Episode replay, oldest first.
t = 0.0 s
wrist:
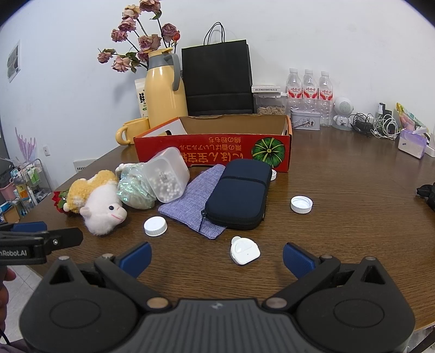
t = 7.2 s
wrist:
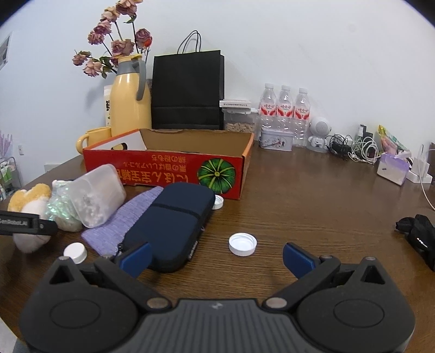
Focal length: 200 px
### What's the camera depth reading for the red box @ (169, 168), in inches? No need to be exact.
Roughly 12 in

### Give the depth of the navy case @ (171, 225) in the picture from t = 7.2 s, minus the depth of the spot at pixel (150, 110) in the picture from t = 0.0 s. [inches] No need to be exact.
-16 in

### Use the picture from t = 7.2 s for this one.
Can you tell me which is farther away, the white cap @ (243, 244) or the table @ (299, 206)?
The table

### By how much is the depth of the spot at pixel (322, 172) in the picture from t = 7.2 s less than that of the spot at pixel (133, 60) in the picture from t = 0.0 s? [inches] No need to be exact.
6 in

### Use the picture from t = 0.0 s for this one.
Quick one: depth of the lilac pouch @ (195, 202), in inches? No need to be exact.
Roughly 11 in

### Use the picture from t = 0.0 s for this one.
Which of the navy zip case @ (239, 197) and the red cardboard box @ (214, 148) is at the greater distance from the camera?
The red cardboard box

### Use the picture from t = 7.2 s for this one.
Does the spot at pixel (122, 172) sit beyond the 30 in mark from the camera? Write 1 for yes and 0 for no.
0

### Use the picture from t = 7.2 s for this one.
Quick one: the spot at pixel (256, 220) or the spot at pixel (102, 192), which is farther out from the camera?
The spot at pixel (256, 220)

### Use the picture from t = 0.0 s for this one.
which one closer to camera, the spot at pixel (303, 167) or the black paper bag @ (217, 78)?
The spot at pixel (303, 167)

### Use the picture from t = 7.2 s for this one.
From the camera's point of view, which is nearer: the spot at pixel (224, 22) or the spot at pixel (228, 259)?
The spot at pixel (228, 259)

